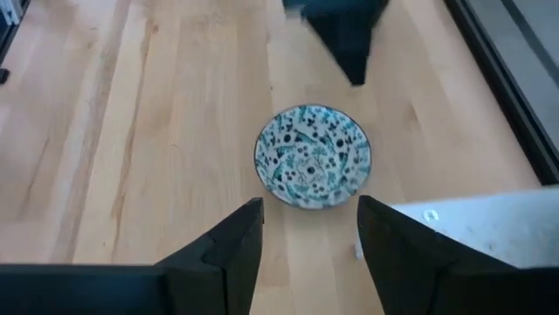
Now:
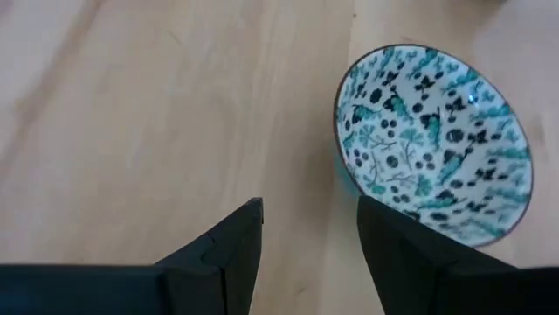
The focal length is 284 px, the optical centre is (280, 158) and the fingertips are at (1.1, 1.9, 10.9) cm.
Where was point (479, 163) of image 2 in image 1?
[353, 154]
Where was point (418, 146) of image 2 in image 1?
[324, 155]
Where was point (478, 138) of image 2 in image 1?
[349, 141]
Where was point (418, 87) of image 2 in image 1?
[309, 124]
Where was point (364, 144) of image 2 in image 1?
[291, 166]
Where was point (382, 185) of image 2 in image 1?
[307, 185]
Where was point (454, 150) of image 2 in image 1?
[342, 151]
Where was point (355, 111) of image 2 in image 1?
[277, 151]
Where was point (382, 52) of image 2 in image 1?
[274, 120]
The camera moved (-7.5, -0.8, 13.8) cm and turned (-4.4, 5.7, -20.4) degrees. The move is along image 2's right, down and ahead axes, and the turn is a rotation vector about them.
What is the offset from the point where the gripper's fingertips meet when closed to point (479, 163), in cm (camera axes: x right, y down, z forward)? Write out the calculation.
In image 1: (353, 154)
Lens distortion: small
Without the rotation = (353, 154) rotated by (4.4, -5.7, 20.4) degrees = (325, 153)
Shift in x = 325 - 479 = -154 px
Pixels from centre = 325 - 280 = 45 px
Depth = (focal length × move right - pixels from centre × move ahead) / shift = (284 × (-7.5) - 45 × 13.8) / (-154) = (-2130 - 621) / (-154) = -2751 / (-154) = 17.9 cm
Right of the camera ≈ 12.7 cm
Down from the camera ≈ 0.3 cm
Offset = (right, down, depth) - fingertips = (12.7, 0.3, 17.9) - (1.1, 1.9, 10.9) = (11.6, -1.6, 7.0) cm
Would the fingertips close on that exact spot? no
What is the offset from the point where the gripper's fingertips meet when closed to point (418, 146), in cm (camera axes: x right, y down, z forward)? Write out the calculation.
In image 1: (324, 155)
Lens distortion: small
Without the rotation = (324, 155) rotated by (4.4, -5.7, 20.4) degrees = (298, 144)
Shift in x = 298 - 418 = -120 px
Pixels from centre = 298 - 280 = 18 px
Depth = (focal length × move right - pixels from centre × move ahead) / shift = (284 × (-7.5) - 18 × 13.8) / (-120) = (-2130 - 248.4) / (-120) = -2378.4 / (-120) = 19.8 cm
Right of the camera = (x - centre x) × depth / focal length = (418 - 280) × 19.8 / 284 = 9.6 cm
Down from the camera = (y - centre y) × depth / focal length = (146 - 158) × 19.8 / 284 = -0.8 cm
Offset = (right, down, depth) - fingertips = (9.6, -0.8, 19.8) - (1.1, 1.9, 10.9) = (8.5, -2.7, 8.9) cm
Would the fingertips close on that exact spot? no
